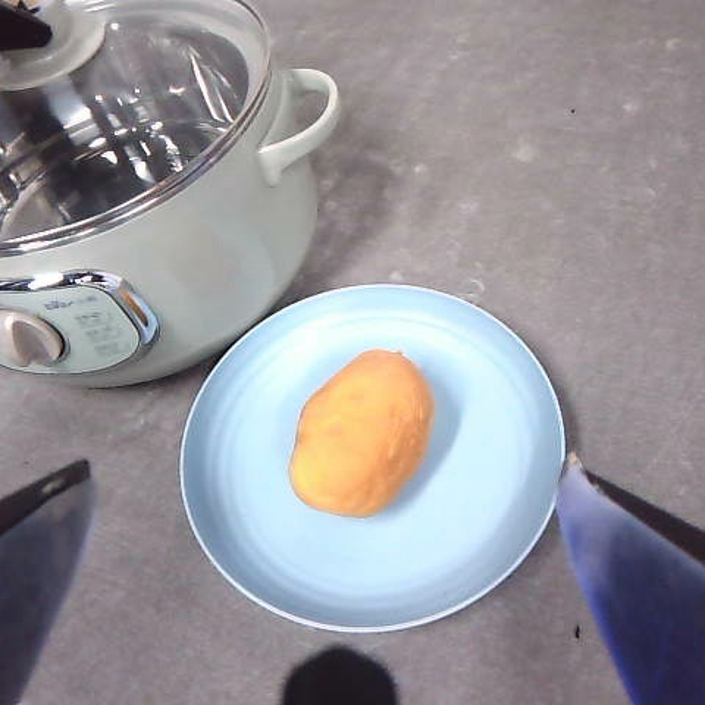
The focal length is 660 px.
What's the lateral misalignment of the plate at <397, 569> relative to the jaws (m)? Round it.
Right: 0.03 meters.
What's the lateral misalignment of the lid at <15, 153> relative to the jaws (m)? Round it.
Left: 0.22 meters.
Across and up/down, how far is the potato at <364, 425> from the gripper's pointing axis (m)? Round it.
Right: 0.02 meters, then down: 0.07 meters.
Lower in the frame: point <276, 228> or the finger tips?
The finger tips.
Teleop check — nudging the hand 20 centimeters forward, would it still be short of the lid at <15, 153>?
Yes.
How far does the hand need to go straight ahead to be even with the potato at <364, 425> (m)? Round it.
About 0.16 meters.
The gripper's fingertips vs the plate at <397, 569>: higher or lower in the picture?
Higher.
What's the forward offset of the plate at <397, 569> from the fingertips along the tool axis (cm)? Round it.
About 15 centimeters.
